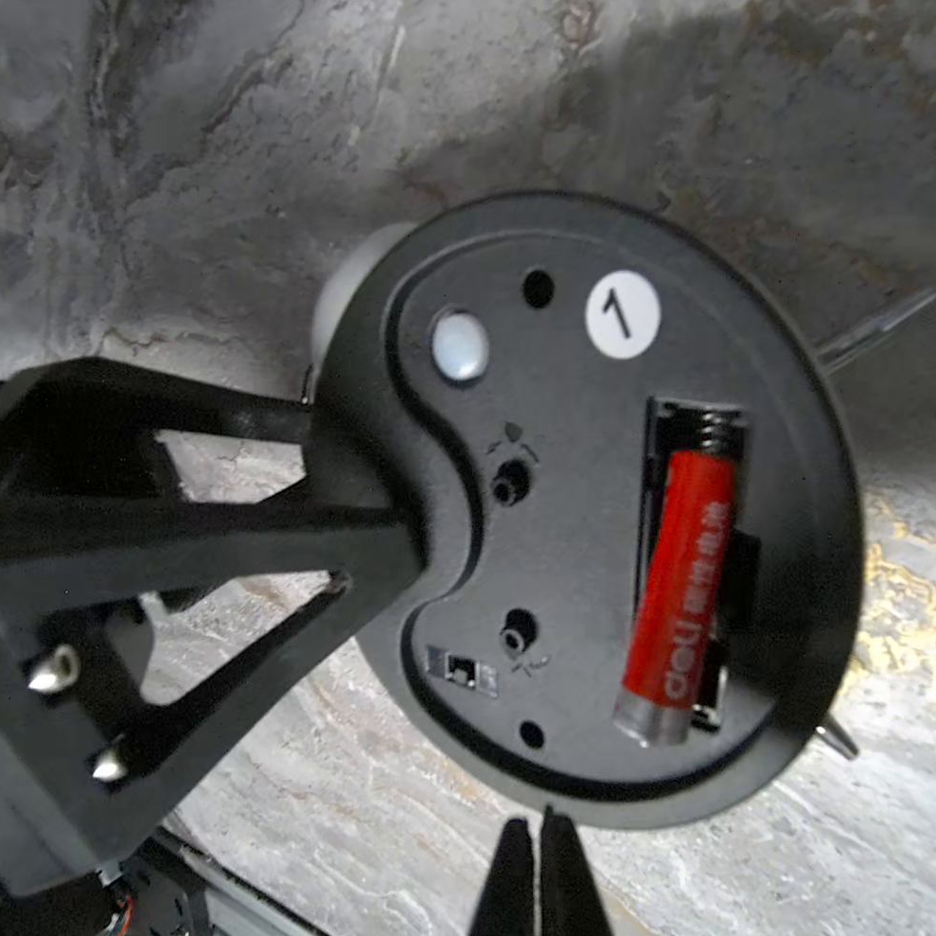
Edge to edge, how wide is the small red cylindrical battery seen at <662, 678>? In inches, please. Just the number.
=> 0.4
